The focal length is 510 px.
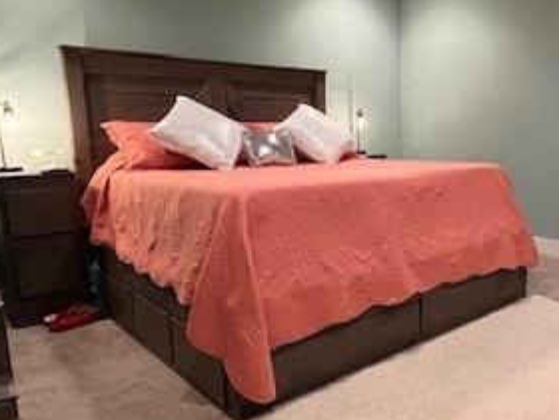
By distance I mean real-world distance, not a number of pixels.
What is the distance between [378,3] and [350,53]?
0.63 meters

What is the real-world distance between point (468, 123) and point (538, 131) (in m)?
0.72

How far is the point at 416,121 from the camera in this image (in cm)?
509

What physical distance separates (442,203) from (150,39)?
2.53 meters

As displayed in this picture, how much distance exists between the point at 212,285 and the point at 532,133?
3.24 metres

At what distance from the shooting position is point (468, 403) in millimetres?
1849

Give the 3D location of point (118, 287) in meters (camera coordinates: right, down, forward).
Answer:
(-0.81, 0.43, 3.12)

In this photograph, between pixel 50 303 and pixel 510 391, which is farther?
pixel 50 303

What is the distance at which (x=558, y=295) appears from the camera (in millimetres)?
2930

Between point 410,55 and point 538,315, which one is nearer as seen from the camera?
point 538,315

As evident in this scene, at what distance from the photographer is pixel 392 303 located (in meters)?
2.23

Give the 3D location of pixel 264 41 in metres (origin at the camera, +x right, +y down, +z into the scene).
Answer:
(-0.05, -1.39, 4.41)

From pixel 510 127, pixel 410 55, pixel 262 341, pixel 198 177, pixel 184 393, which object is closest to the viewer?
pixel 262 341

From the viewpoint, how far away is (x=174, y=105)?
12.5 ft

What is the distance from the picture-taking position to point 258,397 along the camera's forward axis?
185 cm

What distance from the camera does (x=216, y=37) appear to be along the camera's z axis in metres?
4.21

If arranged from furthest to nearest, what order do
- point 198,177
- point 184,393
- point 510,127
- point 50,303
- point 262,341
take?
point 510,127 → point 50,303 → point 198,177 → point 184,393 → point 262,341

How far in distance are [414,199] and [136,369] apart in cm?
149

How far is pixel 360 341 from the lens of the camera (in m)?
2.22

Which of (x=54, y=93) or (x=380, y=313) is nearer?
(x=380, y=313)

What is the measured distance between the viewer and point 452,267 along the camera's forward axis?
2.46 meters

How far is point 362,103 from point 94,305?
2.93 m

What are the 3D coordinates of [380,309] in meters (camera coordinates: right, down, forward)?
(0.48, 0.45, 2.27)
